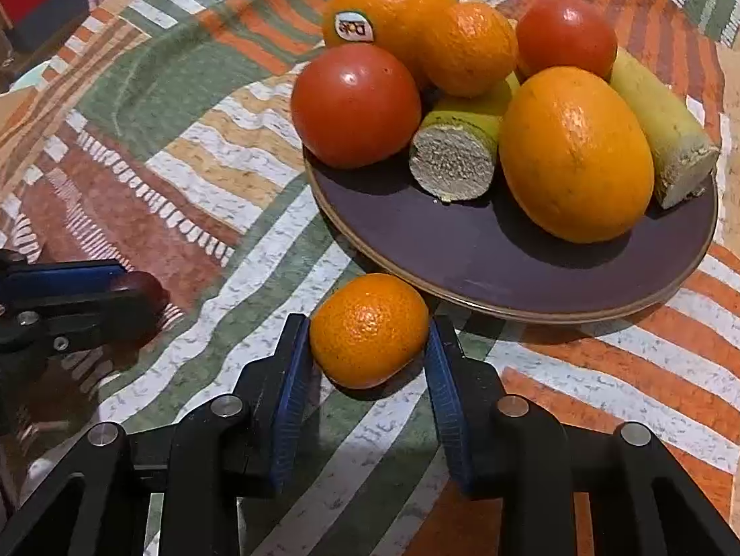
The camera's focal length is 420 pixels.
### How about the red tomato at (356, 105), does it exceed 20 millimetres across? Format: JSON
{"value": true}

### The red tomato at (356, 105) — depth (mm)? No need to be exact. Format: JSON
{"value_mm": 136}

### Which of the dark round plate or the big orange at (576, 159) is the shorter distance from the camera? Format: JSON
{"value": "big orange"}

